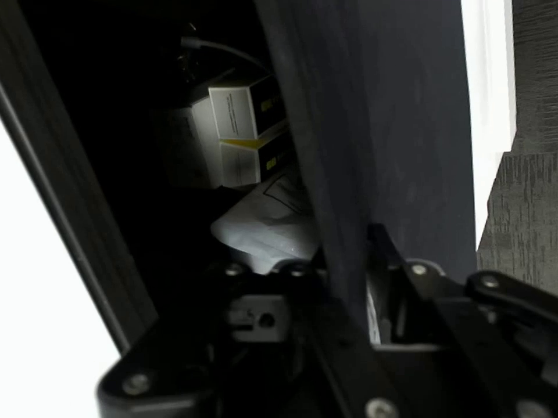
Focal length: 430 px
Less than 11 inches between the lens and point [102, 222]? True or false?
True.
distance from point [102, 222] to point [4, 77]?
2.0 inches.
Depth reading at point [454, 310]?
4.0 inches.
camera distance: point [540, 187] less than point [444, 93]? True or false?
False.
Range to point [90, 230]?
5.4 inches.
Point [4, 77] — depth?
4.6 inches.
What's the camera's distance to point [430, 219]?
10.8 inches.
